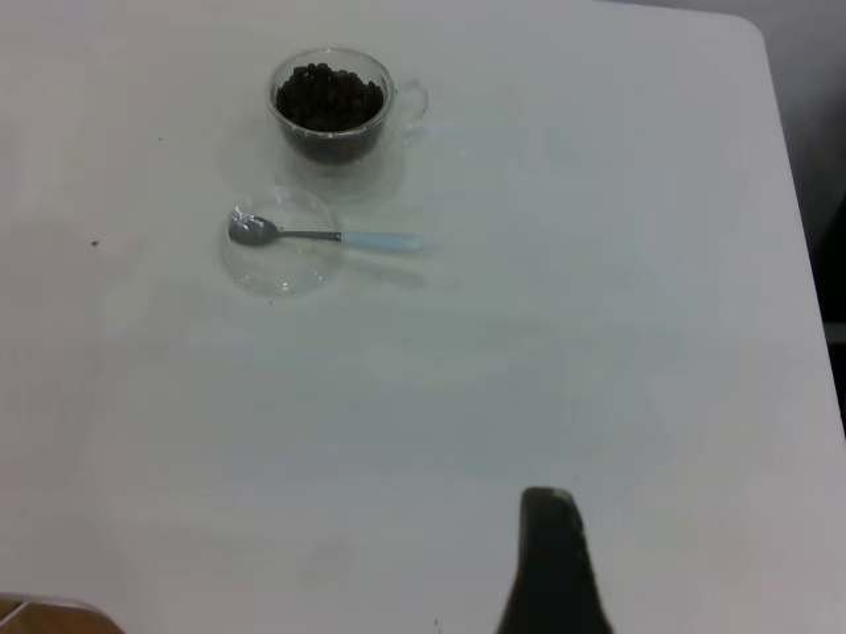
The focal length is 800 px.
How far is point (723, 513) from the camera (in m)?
0.479
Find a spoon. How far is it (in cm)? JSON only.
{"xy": [247, 230], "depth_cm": 57.0}
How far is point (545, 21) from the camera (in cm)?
70.8
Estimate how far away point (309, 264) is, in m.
0.560
